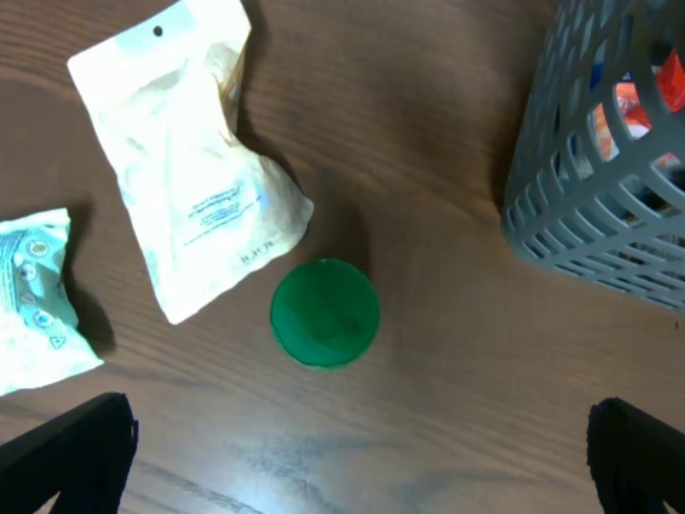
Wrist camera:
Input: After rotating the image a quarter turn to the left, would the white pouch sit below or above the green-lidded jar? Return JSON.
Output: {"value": "below"}
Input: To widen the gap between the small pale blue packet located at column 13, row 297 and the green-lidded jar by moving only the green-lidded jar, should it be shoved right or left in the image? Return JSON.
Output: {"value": "right"}
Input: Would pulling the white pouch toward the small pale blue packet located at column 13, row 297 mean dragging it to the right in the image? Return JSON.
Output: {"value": "no"}
